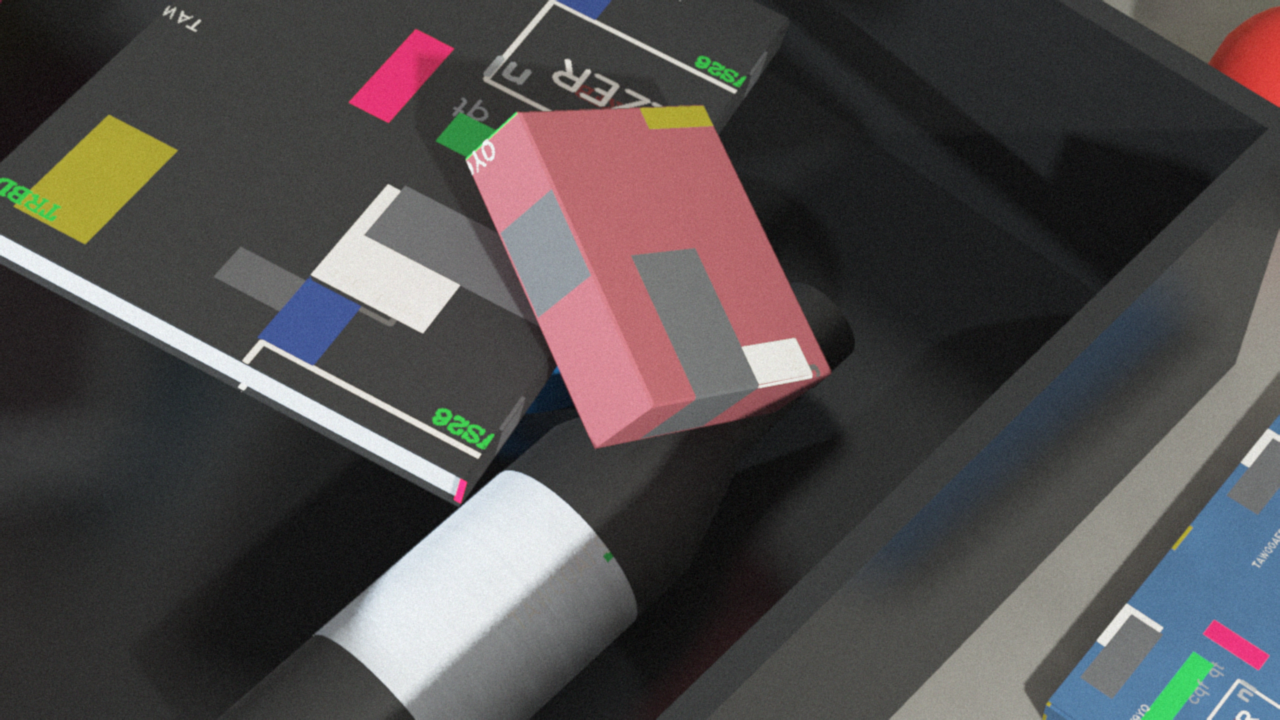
- I need to know if the box located at (646, 269) is closer than 40cm to the camera. Reply YES or NO.
- NO.
- Tell me the depth offset from the bottle located at (527, 574) to pixel (46, 56). Use centimetres. Use a full sentence.
- Taking the bottle located at (527, 574) as the reference, pixel (46, 56) is farther away by 20.2cm.
- Is pixel (649, 1) farther from the camera than pixel (232, 257)? Reply YES or NO.
- YES.
- Tell me the distance between the camera and pixel (520, 19). Use centimetres. Use a full sentence.
- The estimated depth of pixel (520, 19) from the camera is 71.0cm.
- what depth is pixel (504, 353) at
Use centimetres. Use a full sentence.
- Pixel (504, 353) lies at roughly 61.7cm from the camera.
- What is the distance between the bottle located at (527, 574) and the box located at (646, 269), measured point to point? Use centimetres. Use a full sentence.
- The bottle located at (527, 574) and the box located at (646, 269) are 9.4cm apart.
- Estimate the distance between the camera and pixel (801, 296). Use centimetres. Use a full sentence.
- Pixel (801, 296) sits 69.6cm from the camera.
- Along the viewing direction, how far away is pixel (947, 29)? Use centimetres. Use a full sentence.
- The photo places pixel (947, 29) at a depth of 71.6cm.
